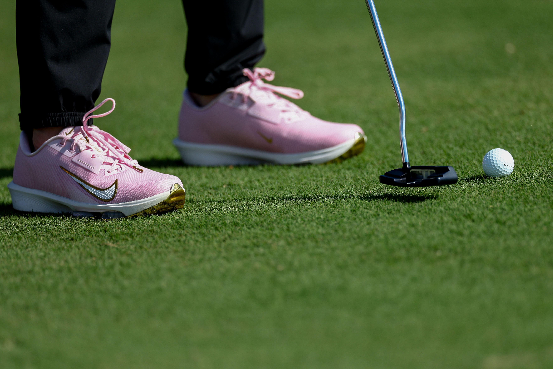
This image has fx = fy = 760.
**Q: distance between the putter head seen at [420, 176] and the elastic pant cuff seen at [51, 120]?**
46.0 centimeters

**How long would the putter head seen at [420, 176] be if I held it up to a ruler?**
9.1 centimeters

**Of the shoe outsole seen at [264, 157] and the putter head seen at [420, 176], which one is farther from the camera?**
the shoe outsole

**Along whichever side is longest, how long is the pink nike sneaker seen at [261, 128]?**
29.0 centimeters

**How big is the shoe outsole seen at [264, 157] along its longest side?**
28.8 centimeters

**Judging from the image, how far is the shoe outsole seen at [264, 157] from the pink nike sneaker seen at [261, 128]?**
4.7 centimeters

